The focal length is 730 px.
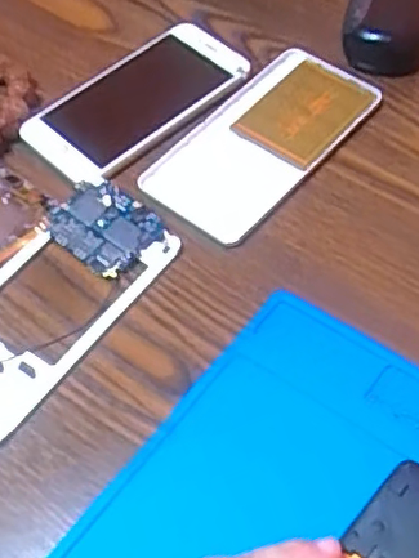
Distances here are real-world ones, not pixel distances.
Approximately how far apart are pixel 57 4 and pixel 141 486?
0.37 metres

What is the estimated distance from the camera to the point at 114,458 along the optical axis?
13.02 inches

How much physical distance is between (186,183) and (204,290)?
8.3cm

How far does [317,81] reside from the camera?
0.45 metres

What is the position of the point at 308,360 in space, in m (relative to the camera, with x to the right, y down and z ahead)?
(0.048, 0.039, 0.348)

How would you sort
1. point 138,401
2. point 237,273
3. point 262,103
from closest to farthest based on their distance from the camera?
point 138,401, point 237,273, point 262,103

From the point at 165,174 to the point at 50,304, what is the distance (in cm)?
10.1

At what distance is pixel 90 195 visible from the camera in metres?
0.41

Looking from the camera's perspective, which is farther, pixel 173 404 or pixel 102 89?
pixel 102 89

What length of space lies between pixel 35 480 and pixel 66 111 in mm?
238

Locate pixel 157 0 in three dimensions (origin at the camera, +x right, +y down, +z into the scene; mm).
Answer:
(-34, -188, 522)

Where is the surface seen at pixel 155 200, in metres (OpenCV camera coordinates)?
(-0.029, -0.043, 0.415)

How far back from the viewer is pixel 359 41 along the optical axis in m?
0.45

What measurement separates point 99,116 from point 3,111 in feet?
0.23

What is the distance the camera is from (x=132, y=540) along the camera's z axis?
0.31 m

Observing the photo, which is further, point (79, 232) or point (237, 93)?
point (237, 93)

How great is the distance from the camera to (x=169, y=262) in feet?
1.28

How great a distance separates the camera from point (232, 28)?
502 millimetres

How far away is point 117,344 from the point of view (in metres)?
0.36

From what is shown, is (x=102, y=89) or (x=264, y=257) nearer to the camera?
(x=264, y=257)

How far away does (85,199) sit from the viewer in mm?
408

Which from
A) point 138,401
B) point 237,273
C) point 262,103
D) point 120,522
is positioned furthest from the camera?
point 262,103

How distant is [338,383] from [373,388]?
0.055 feet
